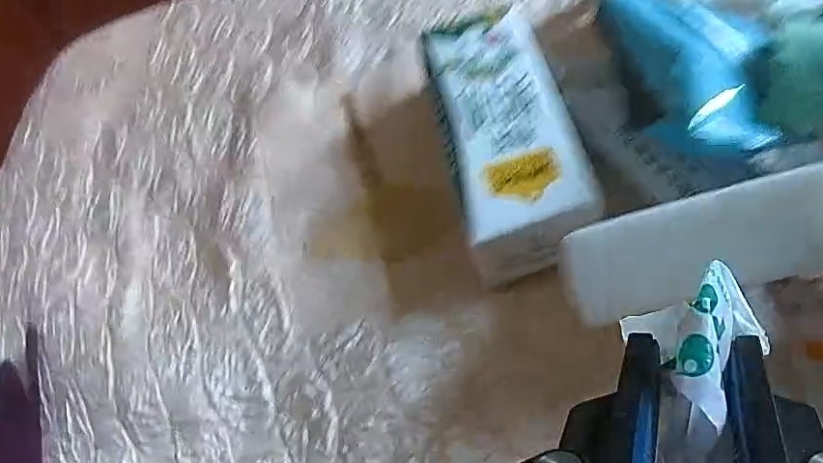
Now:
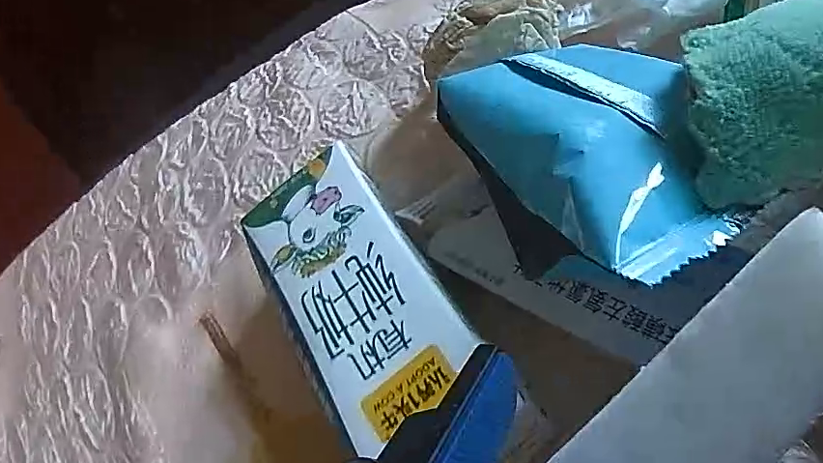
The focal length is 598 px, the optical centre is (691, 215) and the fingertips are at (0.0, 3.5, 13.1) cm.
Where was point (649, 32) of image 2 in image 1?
[757, 16]
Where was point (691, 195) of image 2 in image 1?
[754, 111]
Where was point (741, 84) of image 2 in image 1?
[807, 58]
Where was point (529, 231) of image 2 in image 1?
[640, 102]
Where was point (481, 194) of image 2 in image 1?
[610, 74]
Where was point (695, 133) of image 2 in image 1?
[768, 76]
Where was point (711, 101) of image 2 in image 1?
[784, 61]
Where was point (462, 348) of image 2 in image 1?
[573, 155]
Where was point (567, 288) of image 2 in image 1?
[645, 156]
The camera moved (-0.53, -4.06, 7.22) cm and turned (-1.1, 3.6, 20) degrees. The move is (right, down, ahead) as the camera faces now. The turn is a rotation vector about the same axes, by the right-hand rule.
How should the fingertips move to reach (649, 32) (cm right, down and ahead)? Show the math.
In image 1: (757, 16)
Lens distortion: too large to triangulate
Estimated depth ≈ 22.6 cm
Right of the camera ≈ -1.6 cm
Down from the camera ≈ -7.1 cm
Offset = (right, down, depth) − fingertips = (-1.6, -7.1, 22.6) − (0.0, 3.5, 13.1) = (-1.6, -10.6, 9.5) cm
Between the fingers? no
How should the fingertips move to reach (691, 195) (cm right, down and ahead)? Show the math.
In image 1: (754, 111)
Lens distortion: small
With the camera's turn undone = (754, 111) rotated by (1.1, -3.6, -20) degrees = (676, 91)
Shift in y = 91 − 195 = -104 px
Pixels from centre = 91 − 215 = -124 px
Depth = (focal length × move down − pixels from centre × move ahead) ÷ shift = (598 × (-4.06) − (-124) × 7.22) ÷ (-104) = (-2427.88 − (-895.28)) ÷ (-104) = -1532.6 ÷ (-104) = 14.7 cm
Right of the camera = (x − centre x) × depth ÷ focal length = (691 − 691) × 14.7 ÷ 598 = 0.0 cm
Down from the camera = (y − centre y) × depth ÷ focal length = (195 − 215) × 14.7 ÷ 598 = -0.5 cm
Offset = (right, down, depth) − fingertips = (0.0, -0.5, 14.7) − (0.0, 3.5, 13.1) = (0.0, -4.0, 1.6) cm
Between the fingers? no
